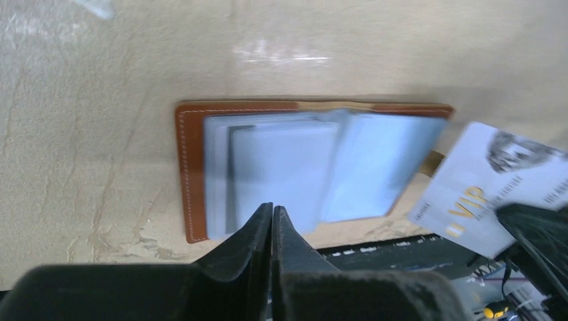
- How far must you still advance to be level with the white-grey credit card located at (489, 184)?
- The white-grey credit card located at (489, 184) lies ahead of the gripper tips, along the gripper axis, by 0.008 metres.
- left/right distance from the fingertips to the white-grey credit card located at (489, 184)
- The side offset from the fingertips to the white-grey credit card located at (489, 184) works out to 0.111 metres right.
